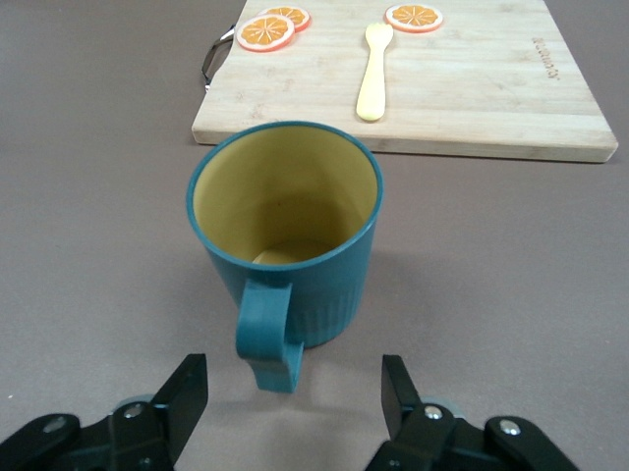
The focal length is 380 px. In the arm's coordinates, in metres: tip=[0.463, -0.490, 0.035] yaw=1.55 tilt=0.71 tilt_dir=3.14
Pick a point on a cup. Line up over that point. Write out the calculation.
Cup: at (286, 236)
Spot straight below the gripper: (293, 383)
Error right in the image ≈ -0.009 m
Error up in the image ≈ 0.102 m
Image right, in the arm's axes = (cos(yaw), sin(yaw)) = (cos(1.55), sin(1.55)) = (0.021, 1.000)
Image up, in the arm's axes = (-sin(yaw), cos(yaw)) = (-1.000, 0.021)
Move = error right * image right + error up * image up = -0.009 * (0.021, 1.000) + 0.102 * (-1.000, 0.021) = (-0.102, -0.007) m
Goal = tip + move = (0.463, -0.490) + (-0.102, -0.007) = (0.361, -0.497) m
Distance to move = sqrt((-0.102)^2 + (-0.007)^2) = 0.102 m
Already lined up (within 0.02 m)? 0.102 >= 0.02, so no
